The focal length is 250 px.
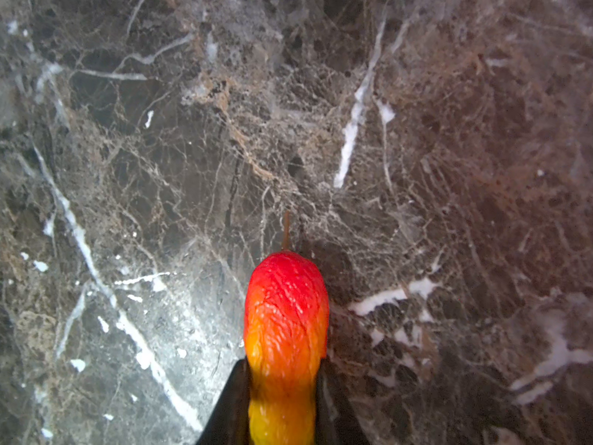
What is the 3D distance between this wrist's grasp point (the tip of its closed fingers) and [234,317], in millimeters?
35

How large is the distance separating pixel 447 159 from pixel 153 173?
145 millimetres

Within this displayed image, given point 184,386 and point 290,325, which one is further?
point 184,386

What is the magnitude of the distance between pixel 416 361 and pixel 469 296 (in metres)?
0.04

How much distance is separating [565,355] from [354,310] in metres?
0.09

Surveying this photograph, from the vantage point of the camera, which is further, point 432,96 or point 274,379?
point 432,96

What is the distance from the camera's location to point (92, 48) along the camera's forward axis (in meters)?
0.14

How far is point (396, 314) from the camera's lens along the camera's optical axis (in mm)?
114

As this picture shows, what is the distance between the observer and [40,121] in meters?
0.14

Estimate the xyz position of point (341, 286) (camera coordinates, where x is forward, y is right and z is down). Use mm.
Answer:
(117, 20, 28)

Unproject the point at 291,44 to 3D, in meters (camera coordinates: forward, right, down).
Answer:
(0.132, -0.003, -0.087)

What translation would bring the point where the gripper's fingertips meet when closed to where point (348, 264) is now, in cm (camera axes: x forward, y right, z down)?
(2.5, 3.1, -3.4)

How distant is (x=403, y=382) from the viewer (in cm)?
11.1

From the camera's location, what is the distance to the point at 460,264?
0.12 meters

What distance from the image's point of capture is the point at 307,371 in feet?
0.27

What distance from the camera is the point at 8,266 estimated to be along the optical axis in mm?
127

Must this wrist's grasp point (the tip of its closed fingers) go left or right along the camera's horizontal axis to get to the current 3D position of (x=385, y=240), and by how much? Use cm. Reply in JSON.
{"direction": "right", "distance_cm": 4.8}

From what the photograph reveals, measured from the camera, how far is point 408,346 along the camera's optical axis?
0.11 meters

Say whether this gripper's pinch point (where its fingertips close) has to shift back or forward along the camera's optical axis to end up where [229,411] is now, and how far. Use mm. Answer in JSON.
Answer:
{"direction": "back", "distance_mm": 28}

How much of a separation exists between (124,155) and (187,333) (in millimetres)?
94

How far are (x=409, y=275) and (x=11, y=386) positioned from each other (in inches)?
8.19

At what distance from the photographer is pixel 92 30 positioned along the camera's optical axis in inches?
5.57

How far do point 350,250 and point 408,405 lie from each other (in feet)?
0.22

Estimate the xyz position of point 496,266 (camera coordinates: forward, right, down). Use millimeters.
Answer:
(114, 86, 18)
